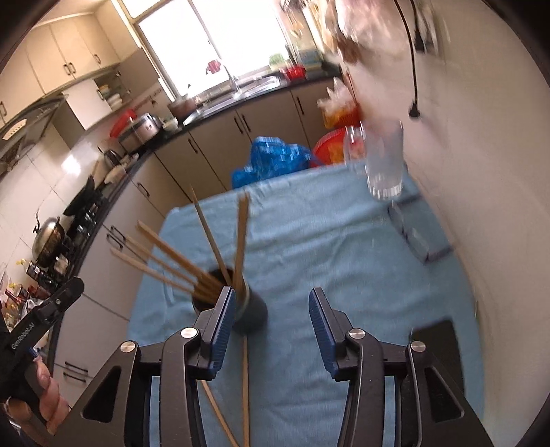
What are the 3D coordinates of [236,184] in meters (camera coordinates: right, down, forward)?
(-0.157, -0.160, 0.845)

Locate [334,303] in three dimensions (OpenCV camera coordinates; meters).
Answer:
(0.091, 0.121, 0.299)

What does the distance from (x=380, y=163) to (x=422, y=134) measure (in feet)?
0.941

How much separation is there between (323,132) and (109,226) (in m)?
1.434

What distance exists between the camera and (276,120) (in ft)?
4.132

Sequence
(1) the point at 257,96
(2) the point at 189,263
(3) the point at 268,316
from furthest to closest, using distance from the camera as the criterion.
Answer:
(1) the point at 257,96 > (3) the point at 268,316 > (2) the point at 189,263

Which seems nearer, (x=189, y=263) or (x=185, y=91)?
(x=189, y=263)

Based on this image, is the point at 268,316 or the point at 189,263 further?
the point at 268,316

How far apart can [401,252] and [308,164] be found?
527 mm

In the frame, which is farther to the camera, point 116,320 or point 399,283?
point 116,320

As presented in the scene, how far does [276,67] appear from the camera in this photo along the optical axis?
139.8 centimetres

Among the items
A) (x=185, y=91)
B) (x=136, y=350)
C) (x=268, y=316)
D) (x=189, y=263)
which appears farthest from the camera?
(x=185, y=91)

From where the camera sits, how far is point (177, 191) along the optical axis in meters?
1.608

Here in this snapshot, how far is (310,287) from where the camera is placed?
0.331 meters

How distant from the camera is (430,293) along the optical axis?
247 millimetres

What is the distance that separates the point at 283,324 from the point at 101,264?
1.029 metres

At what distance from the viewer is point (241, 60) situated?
4.534ft

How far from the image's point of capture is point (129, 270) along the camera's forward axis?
98.1 centimetres

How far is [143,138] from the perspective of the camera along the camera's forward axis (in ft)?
4.150

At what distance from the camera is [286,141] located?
1.371 meters

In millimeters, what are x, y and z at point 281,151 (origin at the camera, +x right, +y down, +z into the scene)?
(24, -284, 797)

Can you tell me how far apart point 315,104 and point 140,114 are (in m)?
1.618

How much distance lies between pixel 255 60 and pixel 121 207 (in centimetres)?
152.1
